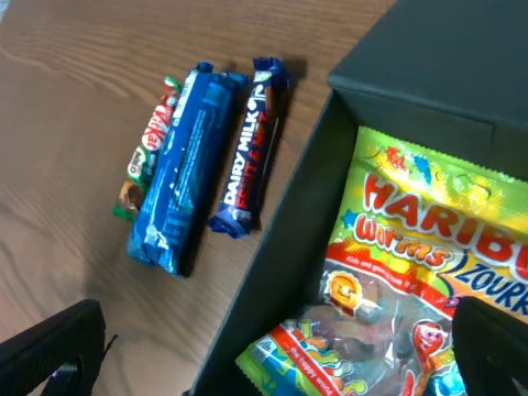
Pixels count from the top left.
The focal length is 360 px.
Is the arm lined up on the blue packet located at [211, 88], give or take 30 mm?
No.

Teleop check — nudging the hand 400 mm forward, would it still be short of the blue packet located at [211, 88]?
No.

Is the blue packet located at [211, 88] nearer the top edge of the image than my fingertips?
Yes.

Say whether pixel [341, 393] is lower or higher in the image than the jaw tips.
Lower.

